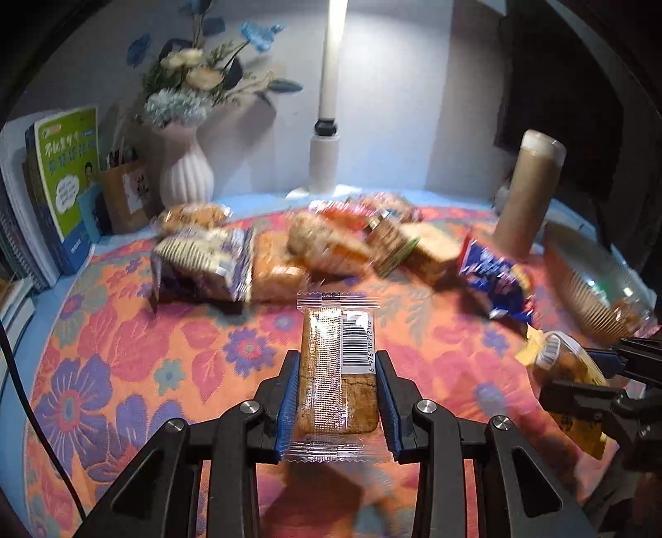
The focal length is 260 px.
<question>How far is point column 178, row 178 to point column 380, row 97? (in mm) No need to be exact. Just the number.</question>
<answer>384</answer>
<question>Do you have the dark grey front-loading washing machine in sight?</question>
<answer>no</answer>
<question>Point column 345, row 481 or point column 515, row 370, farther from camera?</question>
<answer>point column 515, row 370</answer>
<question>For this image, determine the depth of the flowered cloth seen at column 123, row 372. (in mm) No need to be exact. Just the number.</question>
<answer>146</answer>
